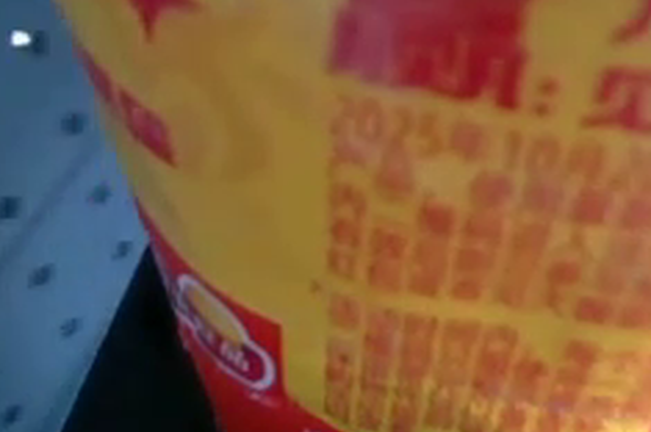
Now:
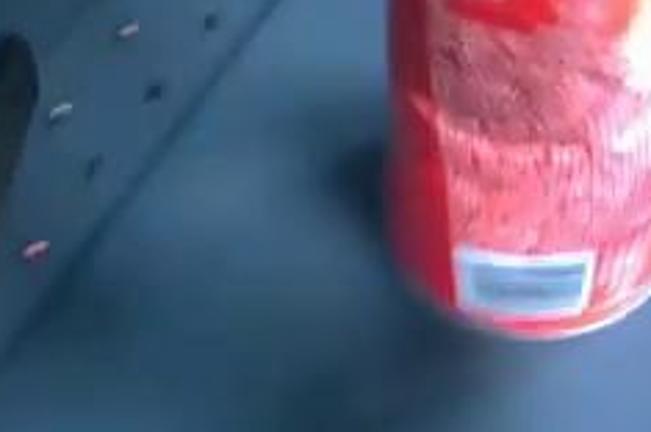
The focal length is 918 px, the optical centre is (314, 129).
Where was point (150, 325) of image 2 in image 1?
out of view
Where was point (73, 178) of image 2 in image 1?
out of view
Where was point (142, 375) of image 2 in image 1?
out of view
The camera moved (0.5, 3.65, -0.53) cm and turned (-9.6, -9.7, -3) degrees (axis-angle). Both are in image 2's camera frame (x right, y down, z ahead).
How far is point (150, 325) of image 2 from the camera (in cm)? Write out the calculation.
Match in image 1: out of view, so can't triangulate
Depth ≈ 22.6 cm
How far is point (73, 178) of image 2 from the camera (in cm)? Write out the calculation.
Match in image 1: out of view, so can't triangulate
Depth ≈ 22.0 cm
